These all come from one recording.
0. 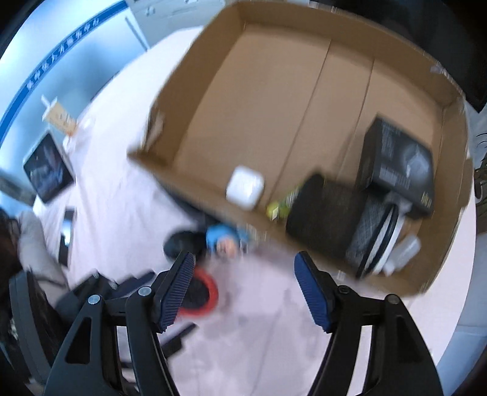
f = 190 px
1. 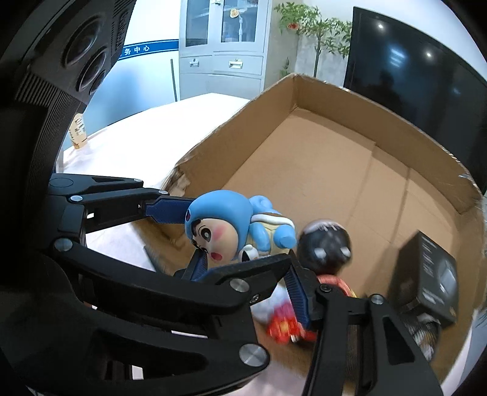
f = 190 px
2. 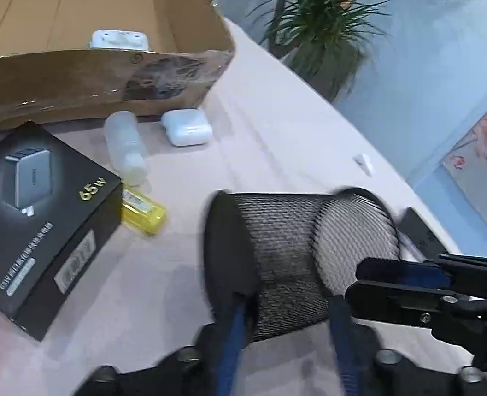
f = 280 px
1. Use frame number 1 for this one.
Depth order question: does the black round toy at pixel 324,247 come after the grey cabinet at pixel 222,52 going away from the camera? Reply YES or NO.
NO
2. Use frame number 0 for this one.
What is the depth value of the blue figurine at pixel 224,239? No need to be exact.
Close to 21 cm.
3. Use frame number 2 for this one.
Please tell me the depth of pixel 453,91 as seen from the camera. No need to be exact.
Estimated at 117 cm.
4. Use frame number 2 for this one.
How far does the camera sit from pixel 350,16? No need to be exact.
Close to 103 cm.
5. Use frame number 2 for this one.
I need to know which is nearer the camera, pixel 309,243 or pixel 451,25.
Pixel 309,243, by the look of it.
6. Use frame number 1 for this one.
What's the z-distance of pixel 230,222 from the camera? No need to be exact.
Estimated at 12 cm.
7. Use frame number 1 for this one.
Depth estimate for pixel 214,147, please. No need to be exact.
I'd estimate 22 cm.
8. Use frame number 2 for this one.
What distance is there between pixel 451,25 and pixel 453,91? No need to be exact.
approx 40 cm
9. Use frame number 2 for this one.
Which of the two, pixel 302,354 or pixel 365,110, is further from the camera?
Pixel 365,110 is further away.
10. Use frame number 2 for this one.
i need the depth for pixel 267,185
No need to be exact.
It's roughly 34 cm from the lens.
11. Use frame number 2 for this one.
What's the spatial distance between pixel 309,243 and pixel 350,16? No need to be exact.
About 130 cm, straight-line.
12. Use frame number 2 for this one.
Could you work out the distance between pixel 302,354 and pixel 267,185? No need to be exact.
Just about 19 cm.
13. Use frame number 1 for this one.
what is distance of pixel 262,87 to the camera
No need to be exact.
Depth: 91 cm.
